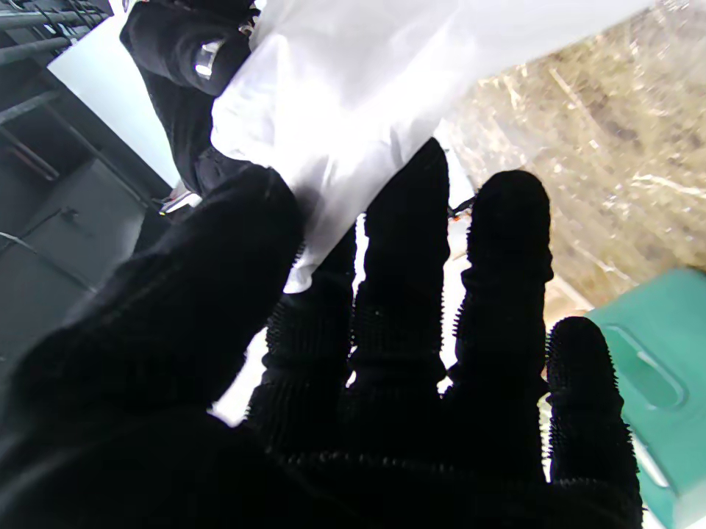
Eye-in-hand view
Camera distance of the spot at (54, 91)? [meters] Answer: 3.483m.
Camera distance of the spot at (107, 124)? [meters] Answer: 3.521m.
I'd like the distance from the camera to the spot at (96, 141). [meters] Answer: 3.527m.
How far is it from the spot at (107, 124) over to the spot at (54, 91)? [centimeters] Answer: 50.4cm.
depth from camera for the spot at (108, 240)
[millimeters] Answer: 2947mm.
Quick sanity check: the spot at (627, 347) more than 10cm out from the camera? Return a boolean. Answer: True
